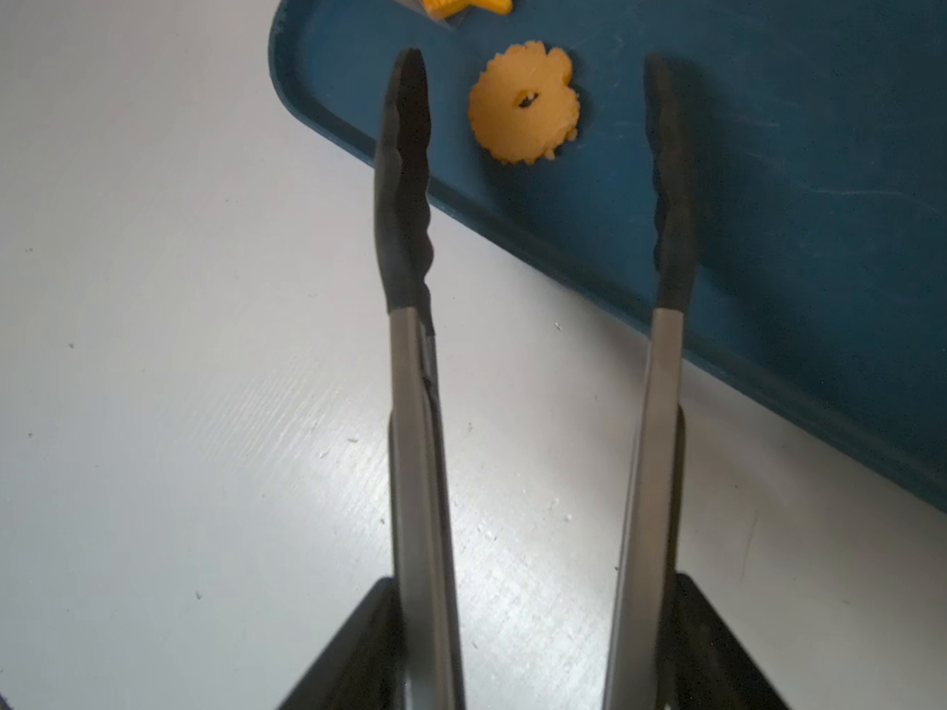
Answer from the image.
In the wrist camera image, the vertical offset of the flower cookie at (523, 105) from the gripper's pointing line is 0.081m up.
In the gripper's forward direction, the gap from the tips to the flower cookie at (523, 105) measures 0.131m.
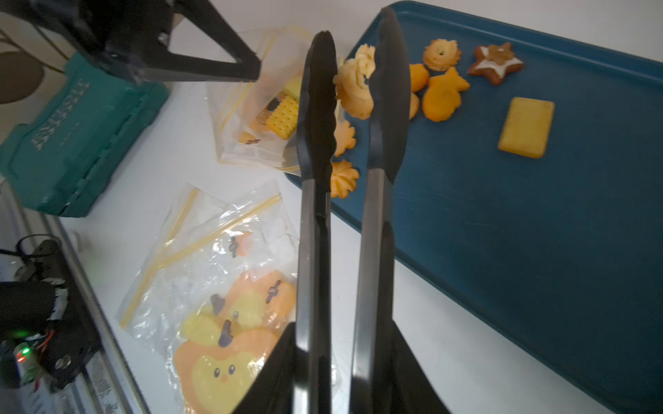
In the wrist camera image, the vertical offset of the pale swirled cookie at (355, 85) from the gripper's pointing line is 0.085m up.
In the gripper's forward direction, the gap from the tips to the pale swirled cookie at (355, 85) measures 0.063m.
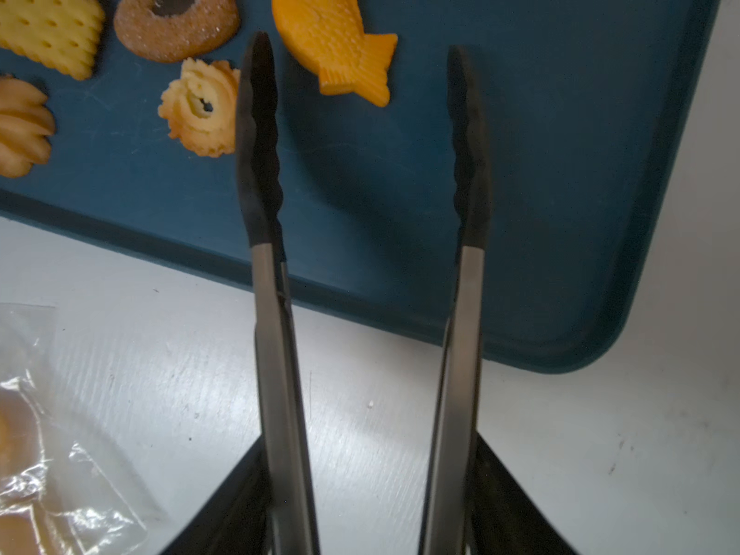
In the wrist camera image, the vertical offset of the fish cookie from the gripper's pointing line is 0.109m up.
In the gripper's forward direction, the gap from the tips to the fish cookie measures 0.100m.
